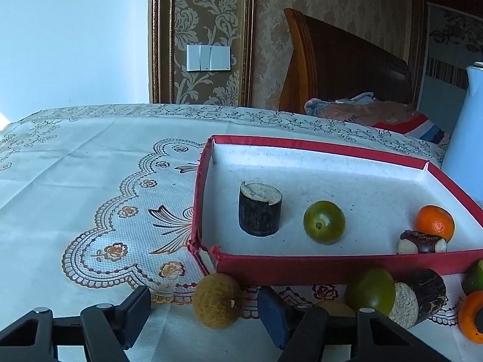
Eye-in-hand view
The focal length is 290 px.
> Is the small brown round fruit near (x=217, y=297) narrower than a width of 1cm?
No.
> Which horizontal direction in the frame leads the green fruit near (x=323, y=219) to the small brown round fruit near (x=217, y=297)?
Left.
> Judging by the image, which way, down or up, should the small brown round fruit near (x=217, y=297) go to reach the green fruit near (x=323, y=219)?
Up.
